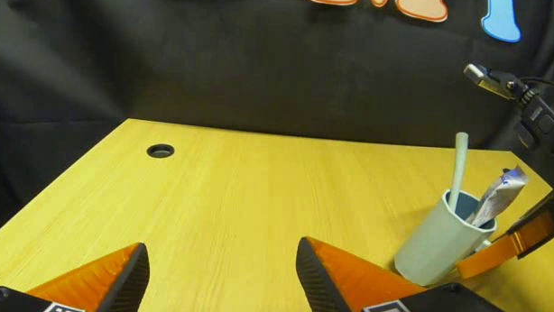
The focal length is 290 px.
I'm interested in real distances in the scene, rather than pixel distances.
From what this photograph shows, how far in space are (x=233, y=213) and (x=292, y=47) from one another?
1.227 feet

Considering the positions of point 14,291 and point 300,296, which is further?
point 300,296

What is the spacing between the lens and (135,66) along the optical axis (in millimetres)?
519

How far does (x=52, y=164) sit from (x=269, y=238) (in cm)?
58.5

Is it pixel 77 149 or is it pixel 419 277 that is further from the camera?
pixel 77 149

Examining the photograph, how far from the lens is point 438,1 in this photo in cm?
48.4

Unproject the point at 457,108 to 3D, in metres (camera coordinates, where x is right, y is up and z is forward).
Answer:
(0.474, 0.117, 0.632)

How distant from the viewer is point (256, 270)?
0.308 m

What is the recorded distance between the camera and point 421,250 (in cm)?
26.6

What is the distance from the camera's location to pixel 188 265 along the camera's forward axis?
0.965ft

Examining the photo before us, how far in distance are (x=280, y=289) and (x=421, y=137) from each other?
57.0cm

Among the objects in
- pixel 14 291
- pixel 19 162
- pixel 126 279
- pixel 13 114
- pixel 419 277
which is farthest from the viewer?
pixel 19 162

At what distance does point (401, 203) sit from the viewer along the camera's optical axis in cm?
45.5

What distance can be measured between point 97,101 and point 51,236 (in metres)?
0.395

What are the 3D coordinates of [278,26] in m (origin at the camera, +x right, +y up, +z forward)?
(0.011, 0.280, 0.505)

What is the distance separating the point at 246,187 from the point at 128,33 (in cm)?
41.3

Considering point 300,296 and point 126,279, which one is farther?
point 300,296

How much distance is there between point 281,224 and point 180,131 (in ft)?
1.128

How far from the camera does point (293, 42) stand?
0.529 metres

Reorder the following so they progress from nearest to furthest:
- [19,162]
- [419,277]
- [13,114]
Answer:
[419,277] < [13,114] < [19,162]

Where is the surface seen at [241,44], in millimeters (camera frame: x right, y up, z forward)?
(-64, 246, 521)

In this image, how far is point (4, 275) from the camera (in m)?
0.185

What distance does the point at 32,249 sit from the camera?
0.237m
